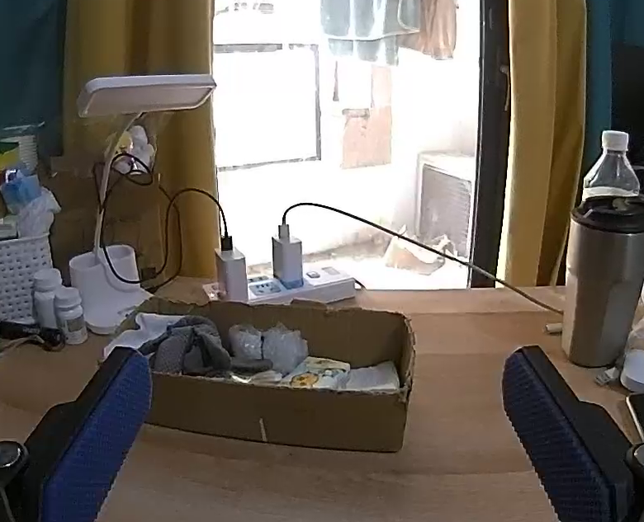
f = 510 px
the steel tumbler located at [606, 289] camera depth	43.2 centimetres
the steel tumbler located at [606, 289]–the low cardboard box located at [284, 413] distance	31.5 centimetres
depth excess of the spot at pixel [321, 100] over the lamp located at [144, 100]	154.3 centimetres
